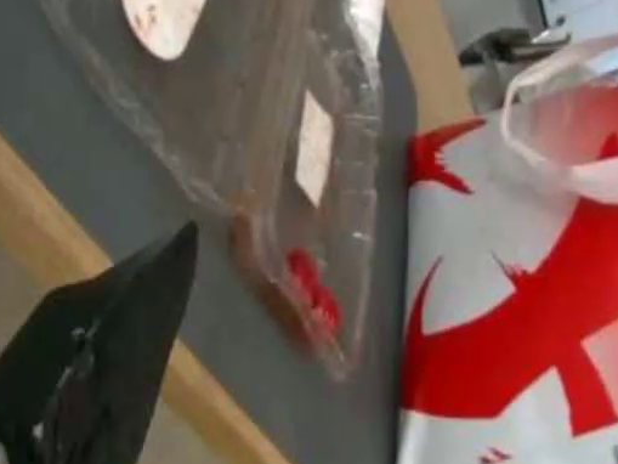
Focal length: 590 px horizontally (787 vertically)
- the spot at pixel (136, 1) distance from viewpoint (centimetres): 25.5
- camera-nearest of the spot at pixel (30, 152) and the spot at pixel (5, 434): spot at pixel (5, 434)
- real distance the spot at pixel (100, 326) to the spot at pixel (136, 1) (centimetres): 18.8
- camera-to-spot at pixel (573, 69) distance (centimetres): 43.2
